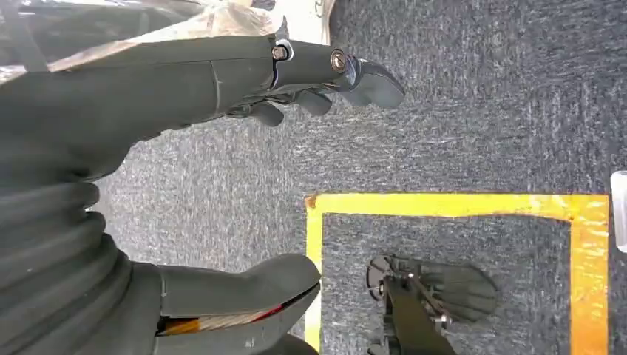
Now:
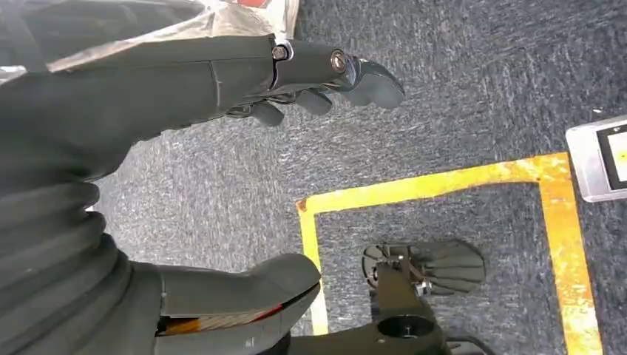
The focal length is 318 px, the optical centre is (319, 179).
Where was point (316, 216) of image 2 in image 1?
[324, 215]
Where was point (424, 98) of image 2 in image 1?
[460, 112]
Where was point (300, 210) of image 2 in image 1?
[309, 206]
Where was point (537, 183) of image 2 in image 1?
[568, 223]
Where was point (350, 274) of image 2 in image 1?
[352, 280]
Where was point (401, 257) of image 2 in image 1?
[411, 274]
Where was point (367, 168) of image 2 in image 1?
[387, 175]
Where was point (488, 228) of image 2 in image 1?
[507, 259]
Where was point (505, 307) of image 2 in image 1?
[511, 343]
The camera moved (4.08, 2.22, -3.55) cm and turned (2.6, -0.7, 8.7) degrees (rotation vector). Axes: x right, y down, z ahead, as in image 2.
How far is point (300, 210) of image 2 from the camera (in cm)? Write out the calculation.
Same point in image 1: (309, 206)
Lens distortion: small
Corrected for the turn = (309, 206) rotated by (-2.6, 0.7, -8.7) degrees = (318, 221)
Shift in x = 318 - 300 = 18 px
Pixels from centre = 318 - 319 = -1 px
Depth = (focal length × move right - pixels from centre × move ahead) / shift = (318 × 4.08 - (-1) × (-3.55)) / 18 = (1297.44 - 3.55) / 18 = 1293.89 / 18 = 71.9 cm
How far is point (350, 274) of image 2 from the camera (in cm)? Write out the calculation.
Same point in image 1: (352, 280)
Lens distortion: small
Corrected for the turn = (352, 280) rotated by (-2.6, 0.7, -8.7) degrees = (373, 290)
Shift in x = 373 - 350 = 23 px
Pixels from centre = 373 - 319 = 54 px
Depth = (focal length × move right - pixels from centre × move ahead) / shift = (318 × 4.08 - 54 × (-3.55)) / 23 = (1297.44 - (-191.7)) / 23 = 1489.14 / 23 = 64.7 cm
